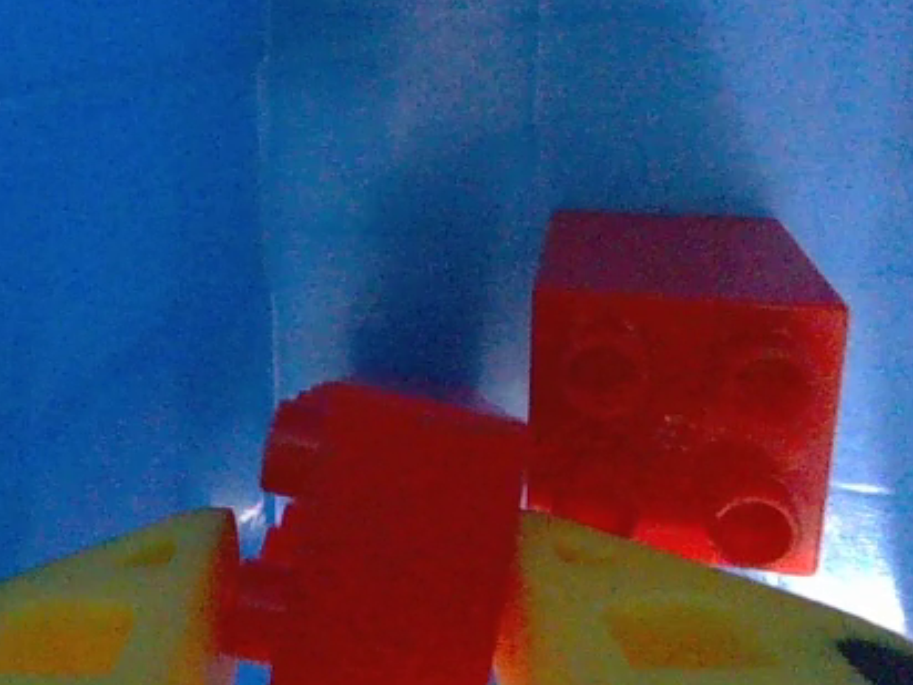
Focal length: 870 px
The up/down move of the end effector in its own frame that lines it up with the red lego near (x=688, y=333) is 2 cm up.
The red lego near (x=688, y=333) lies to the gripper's right.
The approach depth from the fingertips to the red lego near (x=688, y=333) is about 1 cm.
